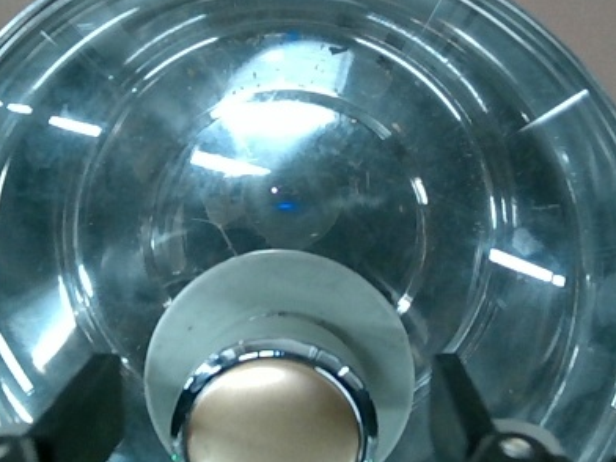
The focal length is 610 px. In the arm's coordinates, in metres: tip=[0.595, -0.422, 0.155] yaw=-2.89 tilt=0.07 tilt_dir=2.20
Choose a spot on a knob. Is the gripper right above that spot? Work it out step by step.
Knob: at (275, 434)
Where the gripper would land: (276, 373)
Error right in the picture ≈ 0.001 m
Error up in the picture ≈ 0.005 m, after correcting for the viewing angle (in raw pixels, the point is below the landing spot)
Picture right, in the arm's axes = (cos(yaw), sin(yaw)) = (cos(-2.89), sin(-2.89)) = (-0.969, -0.249)
Picture up, in the arm's axes = (-sin(yaw), cos(yaw)) = (0.249, -0.969)
Move = error right × picture right + error up × picture up = 0.001 × (-0.969, -0.249) + 0.005 × (0.249, -0.969) = (0.000, -0.005) m
Target = tip + move = (0.595, -0.422) + (0.000, -0.005) = (0.595, -0.427) m
Distance to move = √(0.000² + (-0.005)²) = 0.005 m
Lined up (within 0.02 m)? 0.005 < 0.02, so yes
